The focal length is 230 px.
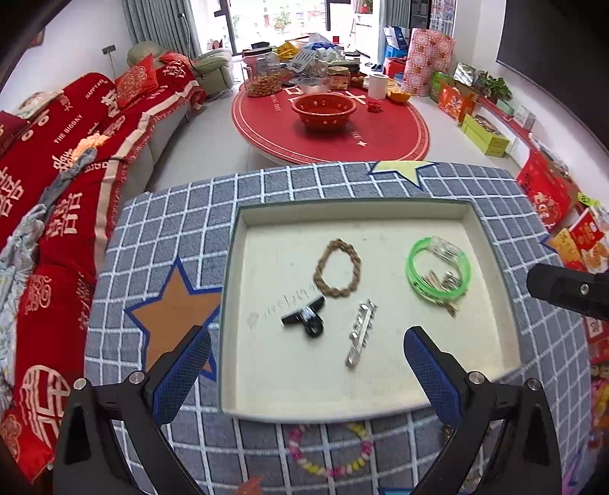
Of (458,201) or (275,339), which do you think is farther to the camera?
(458,201)

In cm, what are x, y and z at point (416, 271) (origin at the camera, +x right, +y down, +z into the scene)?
(11.7, 1.2, 23.2)

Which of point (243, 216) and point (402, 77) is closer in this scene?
point (243, 216)

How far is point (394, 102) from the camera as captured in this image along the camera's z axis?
705 millimetres

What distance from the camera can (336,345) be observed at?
0.20m

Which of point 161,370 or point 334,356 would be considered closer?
point 161,370

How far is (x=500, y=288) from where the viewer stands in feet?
0.64

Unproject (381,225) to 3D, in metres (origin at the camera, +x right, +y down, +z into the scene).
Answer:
(0.087, -0.041, 0.263)

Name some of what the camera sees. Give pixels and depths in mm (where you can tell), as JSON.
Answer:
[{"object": "braided rope bracelet", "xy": [338, 274]}, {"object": "red bowl", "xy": [324, 110]}, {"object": "red-covered sofa", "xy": [56, 168]}, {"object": "green bangle", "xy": [438, 274]}, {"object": "round red table", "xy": [381, 137], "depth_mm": 565}, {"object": "silver hair clip", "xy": [361, 333], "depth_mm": 204}]

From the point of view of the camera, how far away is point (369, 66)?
2.26 metres

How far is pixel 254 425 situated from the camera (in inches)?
6.62

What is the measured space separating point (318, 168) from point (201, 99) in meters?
2.05

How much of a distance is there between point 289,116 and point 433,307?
2.273ft

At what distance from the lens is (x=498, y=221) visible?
267 millimetres

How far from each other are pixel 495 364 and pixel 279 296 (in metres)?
0.25

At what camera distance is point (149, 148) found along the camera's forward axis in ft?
3.14

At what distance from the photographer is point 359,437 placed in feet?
0.52

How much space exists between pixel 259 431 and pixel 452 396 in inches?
6.90
